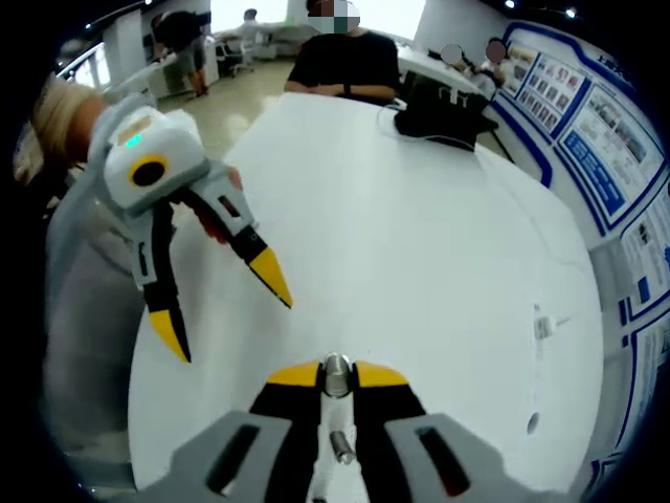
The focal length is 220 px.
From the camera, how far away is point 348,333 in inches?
8.63

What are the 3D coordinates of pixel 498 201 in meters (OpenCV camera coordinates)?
(0.345, -0.123, 0.372)

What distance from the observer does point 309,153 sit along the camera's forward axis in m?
0.337

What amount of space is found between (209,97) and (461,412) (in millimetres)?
3248

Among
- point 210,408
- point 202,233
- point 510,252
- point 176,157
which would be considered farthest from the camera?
point 510,252

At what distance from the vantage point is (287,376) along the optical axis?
0.082 m

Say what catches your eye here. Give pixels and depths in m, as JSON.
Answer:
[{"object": "thin spring", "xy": [337, 367], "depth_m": 0.113}]

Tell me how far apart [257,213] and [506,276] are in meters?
0.392

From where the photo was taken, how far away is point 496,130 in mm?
2292

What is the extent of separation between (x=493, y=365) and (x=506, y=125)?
11.720 feet

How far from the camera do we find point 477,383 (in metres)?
0.206

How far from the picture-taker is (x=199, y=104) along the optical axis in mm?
1750

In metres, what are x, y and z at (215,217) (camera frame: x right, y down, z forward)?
(-0.093, -0.031, 0.145)

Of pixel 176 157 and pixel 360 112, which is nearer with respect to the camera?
pixel 176 157

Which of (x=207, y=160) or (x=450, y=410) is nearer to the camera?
(x=207, y=160)

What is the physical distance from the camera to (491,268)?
0.287 m

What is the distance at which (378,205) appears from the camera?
303 mm

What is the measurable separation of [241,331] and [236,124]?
79.99 inches
